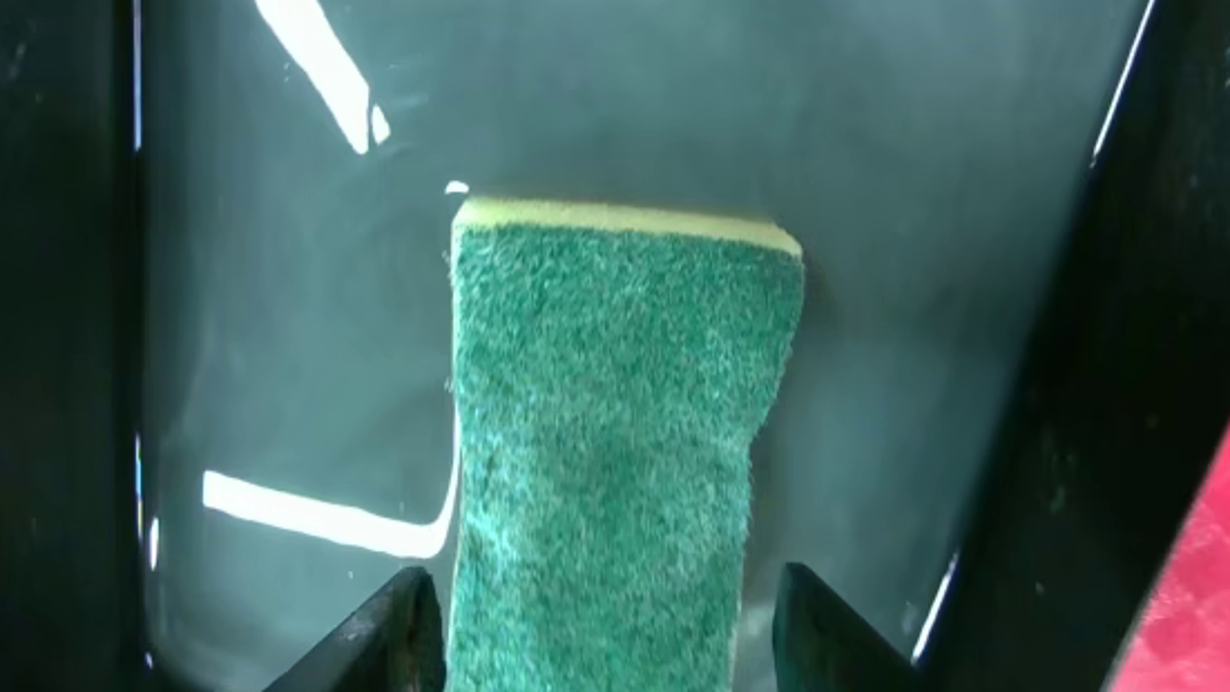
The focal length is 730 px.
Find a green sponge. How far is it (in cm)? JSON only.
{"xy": [623, 304], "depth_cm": 11.1}
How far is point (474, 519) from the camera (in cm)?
12.7
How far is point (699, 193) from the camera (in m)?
0.132
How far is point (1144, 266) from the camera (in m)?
0.119
